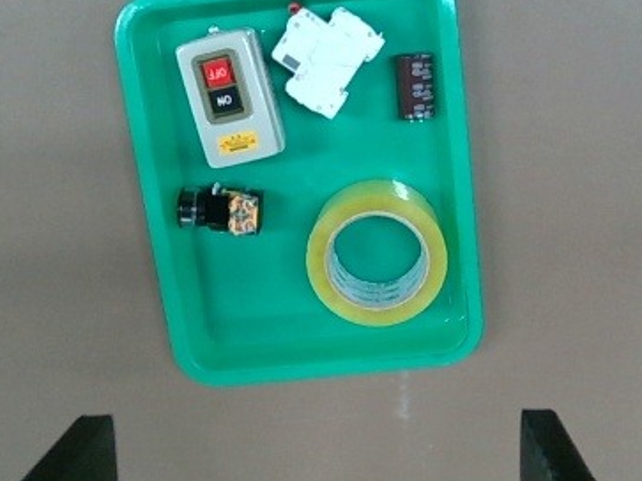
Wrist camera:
1. How far ahead along the tool axis is the tape from the TCP?
A) 174 millimetres
B) 367 millimetres
C) 1624 millimetres
D) 772 millimetres
B)
2. how much do we translate the arm in the plane perpendicular to the gripper's axis to target the tape
Roughly is fine.
20 millimetres right, 3 millimetres up
